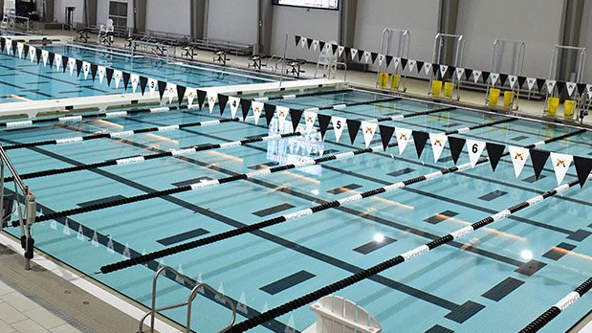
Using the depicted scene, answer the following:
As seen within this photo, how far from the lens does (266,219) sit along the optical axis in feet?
28.3

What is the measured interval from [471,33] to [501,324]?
15.4m

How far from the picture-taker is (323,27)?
23859 mm

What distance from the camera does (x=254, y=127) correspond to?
46.5 feet

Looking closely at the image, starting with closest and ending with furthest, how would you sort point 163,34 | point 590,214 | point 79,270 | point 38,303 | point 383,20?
point 38,303, point 79,270, point 590,214, point 383,20, point 163,34

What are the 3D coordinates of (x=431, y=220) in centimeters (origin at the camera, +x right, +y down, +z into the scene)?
(161, 65, 913)

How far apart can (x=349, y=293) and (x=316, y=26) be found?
59.4 feet

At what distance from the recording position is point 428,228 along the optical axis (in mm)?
8807

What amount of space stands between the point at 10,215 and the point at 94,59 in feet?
53.0

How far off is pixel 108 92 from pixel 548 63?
35.4 feet

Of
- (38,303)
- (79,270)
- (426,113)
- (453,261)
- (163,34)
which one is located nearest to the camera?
(38,303)

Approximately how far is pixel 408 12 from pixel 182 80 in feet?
22.7

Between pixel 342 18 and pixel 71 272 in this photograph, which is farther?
pixel 342 18

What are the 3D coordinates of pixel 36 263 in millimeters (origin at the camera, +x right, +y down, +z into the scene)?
(-2160, 809, 6206)

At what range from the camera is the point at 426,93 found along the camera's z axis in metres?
19.6

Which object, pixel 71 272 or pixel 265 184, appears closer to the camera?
pixel 71 272

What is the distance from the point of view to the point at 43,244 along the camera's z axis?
7.23 meters

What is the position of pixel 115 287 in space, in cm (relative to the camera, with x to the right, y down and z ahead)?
(-155, 103, 640)

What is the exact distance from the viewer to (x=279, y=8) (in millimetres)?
24792

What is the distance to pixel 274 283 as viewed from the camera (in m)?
6.85

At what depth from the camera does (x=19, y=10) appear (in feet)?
108

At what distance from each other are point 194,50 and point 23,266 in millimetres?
19799

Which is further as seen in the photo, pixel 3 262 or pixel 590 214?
pixel 590 214
